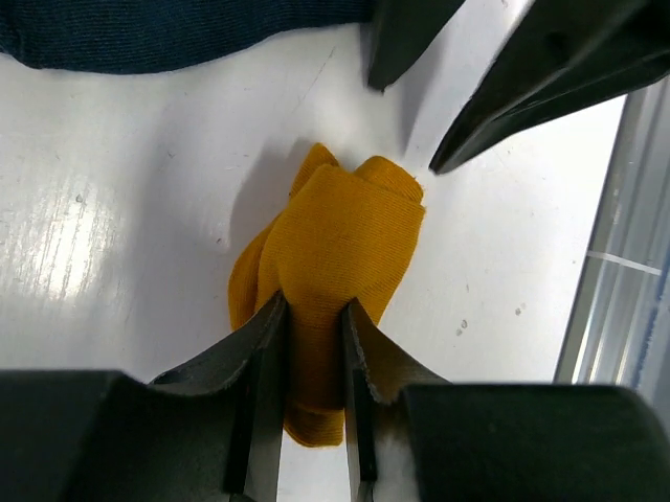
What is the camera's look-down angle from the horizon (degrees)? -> 65
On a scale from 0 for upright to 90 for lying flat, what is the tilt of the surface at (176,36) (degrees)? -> 81
